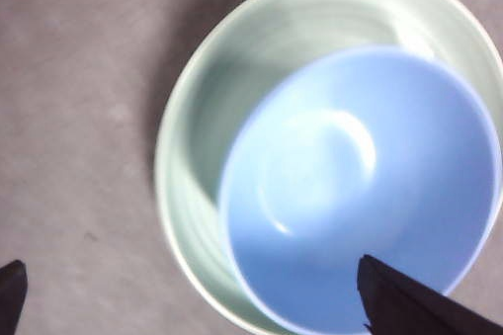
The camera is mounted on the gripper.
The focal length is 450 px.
- The bowl @ (x=355, y=193) — how far ahead of the fingertips along the approach axis? Tell me briefly.
- 0.130 m from the fingertips.
- Should the TCP slide left or right to align with the bowl @ (x=355, y=193)? Tell me briefly.
- Right, judging by the image.
